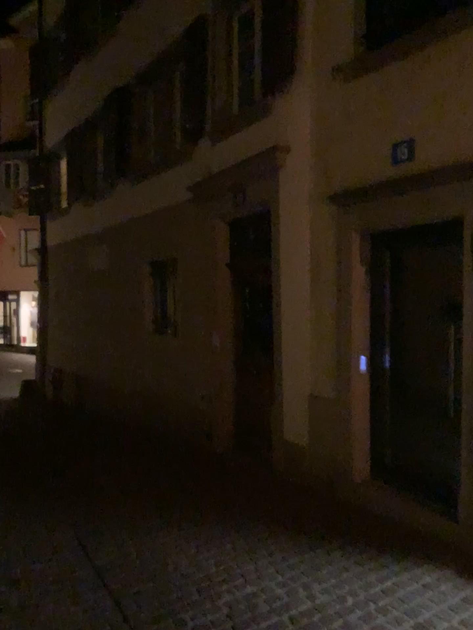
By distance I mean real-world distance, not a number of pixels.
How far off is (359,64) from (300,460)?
10.6 feet

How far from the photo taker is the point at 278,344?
15.7 feet

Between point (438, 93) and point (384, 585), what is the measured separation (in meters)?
3.00

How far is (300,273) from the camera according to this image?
4.62m

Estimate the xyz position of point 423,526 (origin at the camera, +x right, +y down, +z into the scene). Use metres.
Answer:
(1.25, 1.46, 3.53)

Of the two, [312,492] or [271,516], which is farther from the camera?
[312,492]

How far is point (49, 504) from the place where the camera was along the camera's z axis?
14.8ft

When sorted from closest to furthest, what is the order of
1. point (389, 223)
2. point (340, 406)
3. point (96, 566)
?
1. point (96, 566)
2. point (389, 223)
3. point (340, 406)

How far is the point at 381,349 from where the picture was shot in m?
4.03

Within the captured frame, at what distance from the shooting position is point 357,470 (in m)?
4.18

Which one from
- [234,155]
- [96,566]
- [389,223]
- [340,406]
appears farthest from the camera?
[234,155]

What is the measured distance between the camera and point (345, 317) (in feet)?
13.9

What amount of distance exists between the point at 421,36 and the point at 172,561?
3.79m

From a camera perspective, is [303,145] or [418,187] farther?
[303,145]

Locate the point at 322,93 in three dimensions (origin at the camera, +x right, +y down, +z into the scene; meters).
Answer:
(0.70, -1.72, 4.25)

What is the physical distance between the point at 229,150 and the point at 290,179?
2.19 ft

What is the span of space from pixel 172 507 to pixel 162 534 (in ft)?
1.81

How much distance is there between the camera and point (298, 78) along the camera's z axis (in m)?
4.39

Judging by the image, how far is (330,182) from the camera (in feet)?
14.0

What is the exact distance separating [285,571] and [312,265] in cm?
230

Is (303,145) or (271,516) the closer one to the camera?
(271,516)

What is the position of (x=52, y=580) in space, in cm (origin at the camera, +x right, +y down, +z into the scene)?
(-112, 167, 324)

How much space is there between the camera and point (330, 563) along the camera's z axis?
3227 mm
